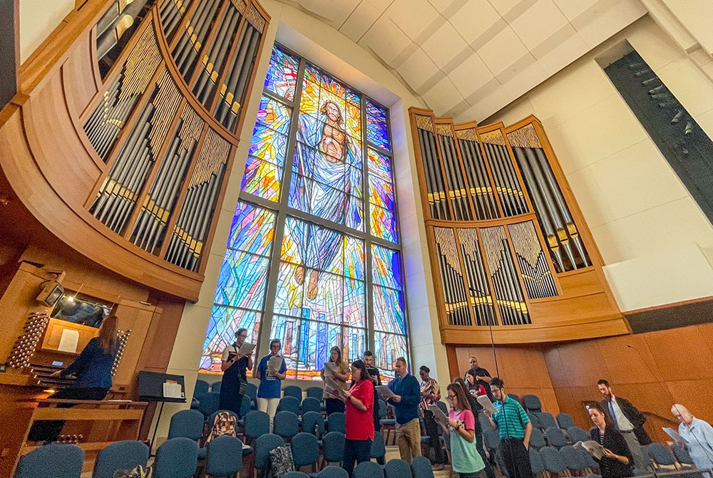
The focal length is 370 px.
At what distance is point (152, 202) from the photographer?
13.0 feet

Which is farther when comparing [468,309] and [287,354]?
[468,309]

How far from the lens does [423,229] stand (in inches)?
306

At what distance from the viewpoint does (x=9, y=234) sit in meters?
2.75

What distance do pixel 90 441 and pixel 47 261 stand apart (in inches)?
60.3

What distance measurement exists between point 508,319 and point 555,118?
5.30 meters

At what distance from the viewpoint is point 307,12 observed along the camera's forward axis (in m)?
8.81

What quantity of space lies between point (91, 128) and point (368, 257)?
4.86 metres

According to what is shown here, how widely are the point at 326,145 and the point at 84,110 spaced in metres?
5.28

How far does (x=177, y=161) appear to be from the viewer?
446 cm

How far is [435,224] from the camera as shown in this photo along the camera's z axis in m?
7.76

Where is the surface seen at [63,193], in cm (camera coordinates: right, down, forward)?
(-215, -33, 269)

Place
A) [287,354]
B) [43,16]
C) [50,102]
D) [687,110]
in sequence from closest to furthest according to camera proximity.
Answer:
[43,16] → [50,102] → [287,354] → [687,110]

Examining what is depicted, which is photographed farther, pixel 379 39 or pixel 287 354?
pixel 379 39

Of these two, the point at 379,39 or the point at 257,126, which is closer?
the point at 257,126

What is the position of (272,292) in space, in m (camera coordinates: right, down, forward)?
(-1.28, 0.81, 5.54)

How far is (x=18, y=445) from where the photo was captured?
6.82 feet

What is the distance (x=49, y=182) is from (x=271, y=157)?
169 inches

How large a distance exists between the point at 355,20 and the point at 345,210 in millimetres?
5356

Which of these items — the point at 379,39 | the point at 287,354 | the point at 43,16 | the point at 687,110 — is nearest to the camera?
the point at 43,16

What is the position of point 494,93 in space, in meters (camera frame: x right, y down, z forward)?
(3.73, -3.93, 9.91)

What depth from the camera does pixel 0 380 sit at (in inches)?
80.4

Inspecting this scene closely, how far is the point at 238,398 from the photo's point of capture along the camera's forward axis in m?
3.44
